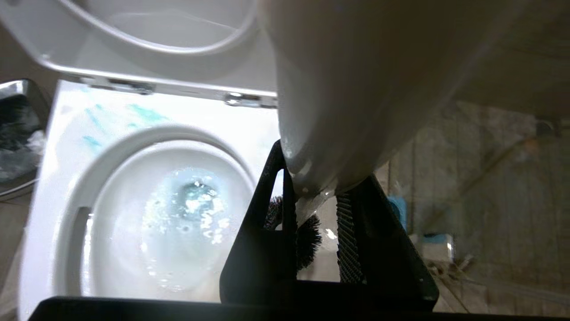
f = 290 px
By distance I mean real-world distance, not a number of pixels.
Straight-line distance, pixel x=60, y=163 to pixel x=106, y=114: 3.7 in.
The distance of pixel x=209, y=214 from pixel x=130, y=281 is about 7.2 in.
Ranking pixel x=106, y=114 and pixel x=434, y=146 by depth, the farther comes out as pixel x=434, y=146.
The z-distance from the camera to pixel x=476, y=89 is 35.8 in.
